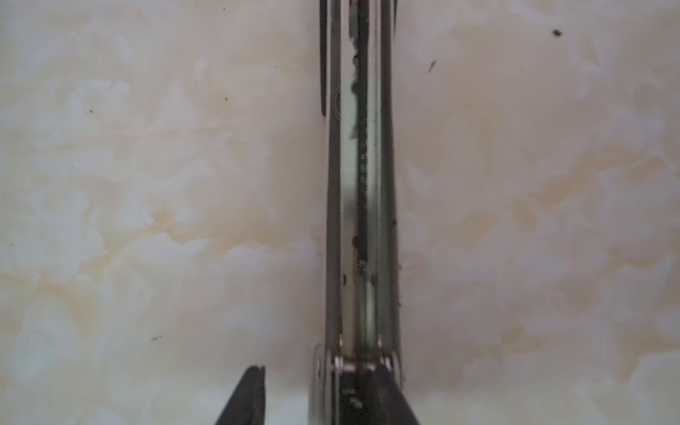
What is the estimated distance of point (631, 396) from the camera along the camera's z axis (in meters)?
0.13

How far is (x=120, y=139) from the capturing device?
0.13 m

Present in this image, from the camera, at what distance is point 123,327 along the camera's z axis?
0.13 meters

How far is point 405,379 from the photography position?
128mm

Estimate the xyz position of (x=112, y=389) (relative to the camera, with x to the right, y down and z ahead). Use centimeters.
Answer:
(-8.3, 6.0, 12.6)

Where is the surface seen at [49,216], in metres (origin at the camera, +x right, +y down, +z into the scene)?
(-0.115, 0.002, 0.131)

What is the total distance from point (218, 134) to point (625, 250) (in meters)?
0.15

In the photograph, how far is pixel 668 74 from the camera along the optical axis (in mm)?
141

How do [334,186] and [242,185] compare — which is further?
[242,185]

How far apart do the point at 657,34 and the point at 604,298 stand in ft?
0.32

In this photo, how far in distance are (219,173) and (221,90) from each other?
0.105 ft

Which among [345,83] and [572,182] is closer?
[345,83]

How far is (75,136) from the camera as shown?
133 millimetres

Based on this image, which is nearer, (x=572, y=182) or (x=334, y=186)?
(x=334, y=186)

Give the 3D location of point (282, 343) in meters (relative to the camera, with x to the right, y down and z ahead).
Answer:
(-0.021, 0.044, 0.129)

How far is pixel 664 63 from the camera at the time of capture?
142 millimetres

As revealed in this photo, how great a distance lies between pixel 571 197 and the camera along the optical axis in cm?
13.7

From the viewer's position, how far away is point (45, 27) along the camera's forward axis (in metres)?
0.14

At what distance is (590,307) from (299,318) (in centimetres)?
10.3

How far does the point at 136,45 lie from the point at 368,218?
0.12 metres

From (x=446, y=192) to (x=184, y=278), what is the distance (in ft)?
0.34
